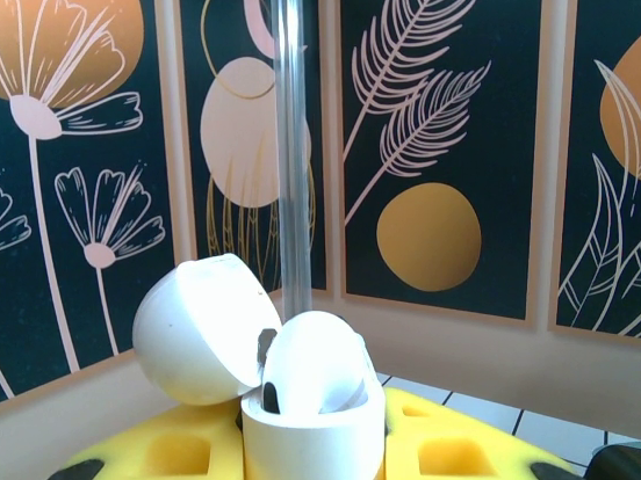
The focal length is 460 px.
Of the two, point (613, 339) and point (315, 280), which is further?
point (315, 280)

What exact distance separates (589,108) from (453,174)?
0.197 m

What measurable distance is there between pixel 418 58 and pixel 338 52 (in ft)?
0.473

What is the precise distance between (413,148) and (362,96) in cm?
12.7

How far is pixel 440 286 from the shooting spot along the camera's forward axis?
75.8cm

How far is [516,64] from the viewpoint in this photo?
0.644 meters

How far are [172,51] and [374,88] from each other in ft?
1.059

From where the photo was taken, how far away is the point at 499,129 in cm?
67.1

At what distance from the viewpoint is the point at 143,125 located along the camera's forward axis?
23.61 inches

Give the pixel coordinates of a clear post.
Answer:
(289, 137)

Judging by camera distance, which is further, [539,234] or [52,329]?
[539,234]

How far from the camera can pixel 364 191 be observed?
80.5 cm

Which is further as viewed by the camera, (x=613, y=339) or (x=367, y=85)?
(x=367, y=85)

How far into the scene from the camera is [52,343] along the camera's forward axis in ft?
1.697

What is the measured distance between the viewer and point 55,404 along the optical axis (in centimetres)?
52.3

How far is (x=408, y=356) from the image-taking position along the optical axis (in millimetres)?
801

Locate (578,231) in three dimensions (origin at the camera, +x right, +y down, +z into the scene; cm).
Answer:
(35.6, -1.2, 63.7)

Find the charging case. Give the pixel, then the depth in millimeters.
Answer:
(312, 449), 46 millimeters

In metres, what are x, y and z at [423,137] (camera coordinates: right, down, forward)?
(0.163, -0.163, 0.733)
